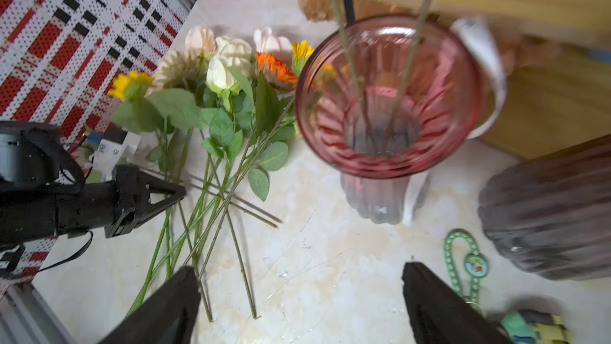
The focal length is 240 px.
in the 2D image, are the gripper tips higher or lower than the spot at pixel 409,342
Higher
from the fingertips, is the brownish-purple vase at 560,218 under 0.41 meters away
Yes
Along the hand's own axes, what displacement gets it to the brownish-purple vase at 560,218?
Right: 0.184 meters, down: 0.029 meters and forward: 0.068 meters
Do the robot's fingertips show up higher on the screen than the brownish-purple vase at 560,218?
No
